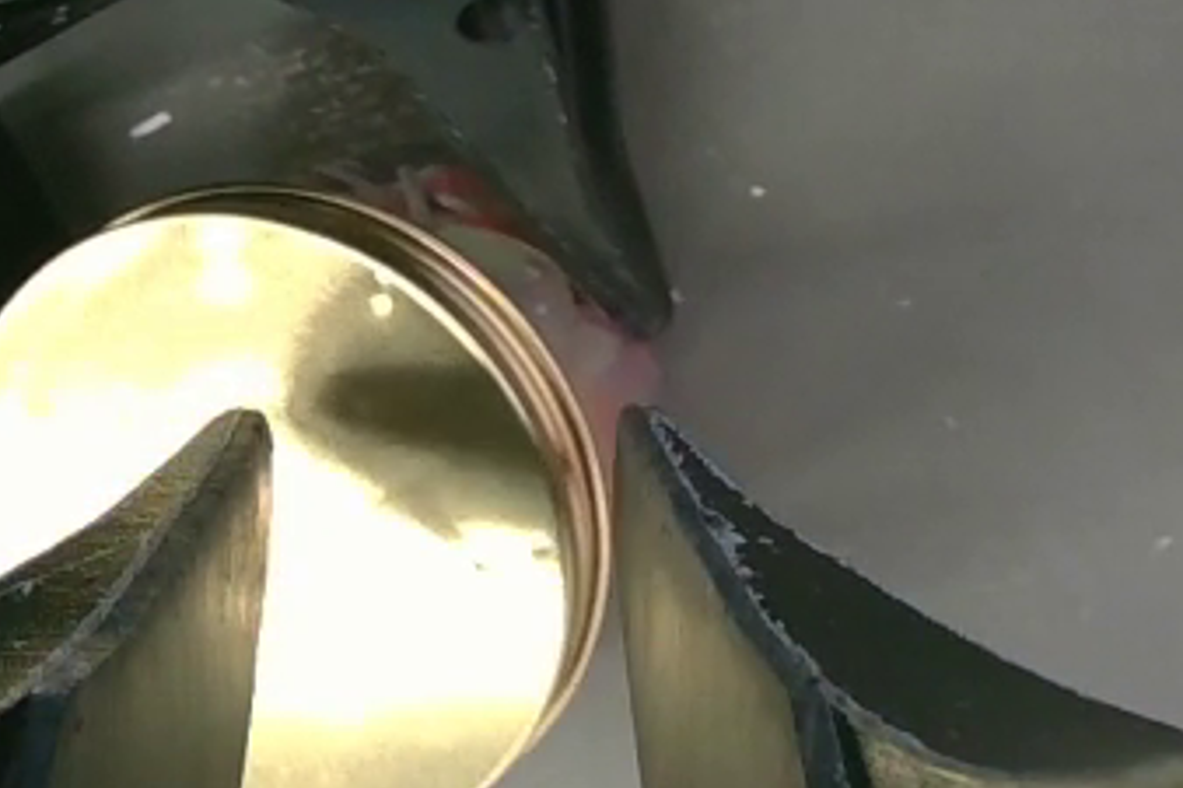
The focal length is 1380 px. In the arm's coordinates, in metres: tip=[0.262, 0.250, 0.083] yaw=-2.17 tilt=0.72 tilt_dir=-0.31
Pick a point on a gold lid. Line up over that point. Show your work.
Gold lid: at (442, 544)
Spot straight below the gripper: (444, 442)
Gap right in the image ≈ 0.000 m
Gap up in the image ≈ -0.012 m
Image right, in the arm's axes = (cos(yaw), sin(yaw)) = (cos(-2.17), sin(-2.17)) = (-0.564, -0.826)
Image up, in the arm's axes = (-sin(yaw), cos(yaw)) = (0.826, -0.564)
Move = gap right × image right + gap up × image up = 0.000 × (-0.564, -0.826) + (-0.012) × (0.826, -0.564) = (-0.010, 0.007) m
Target = tip + move = (0.262, 0.250) + (-0.010, 0.007) = (0.252, 0.257) m
Distance to move = √((-0.010)² + 0.007²) = 0.012 m
Lined up before moving (within 0.02 m)? 0.012 < 0.02, so yes
